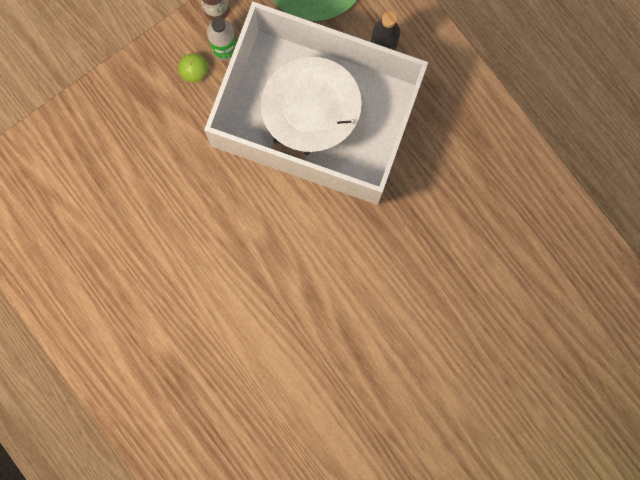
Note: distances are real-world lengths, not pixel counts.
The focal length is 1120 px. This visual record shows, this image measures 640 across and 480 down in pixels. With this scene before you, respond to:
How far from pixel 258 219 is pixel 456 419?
0.626m

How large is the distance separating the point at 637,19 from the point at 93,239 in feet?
6.016

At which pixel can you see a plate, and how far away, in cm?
(310, 104), 246.1 cm

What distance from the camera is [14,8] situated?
11.086ft

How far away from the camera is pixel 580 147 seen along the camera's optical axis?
10.960 ft

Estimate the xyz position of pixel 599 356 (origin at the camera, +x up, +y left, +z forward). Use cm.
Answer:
(-25.9, -62.2, 249.5)

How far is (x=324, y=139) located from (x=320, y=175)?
8.0cm

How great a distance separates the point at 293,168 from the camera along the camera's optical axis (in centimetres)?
245.3

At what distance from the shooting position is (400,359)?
2491 mm

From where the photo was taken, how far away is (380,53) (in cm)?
242.3

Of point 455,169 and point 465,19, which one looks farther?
point 465,19

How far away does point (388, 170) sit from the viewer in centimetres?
237.0

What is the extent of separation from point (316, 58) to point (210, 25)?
243 mm

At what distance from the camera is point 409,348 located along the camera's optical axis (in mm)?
2494

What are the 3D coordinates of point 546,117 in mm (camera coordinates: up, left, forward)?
(366, -677, 3351)

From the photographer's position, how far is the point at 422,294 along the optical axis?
250.9 cm

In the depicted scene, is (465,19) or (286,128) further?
(465,19)
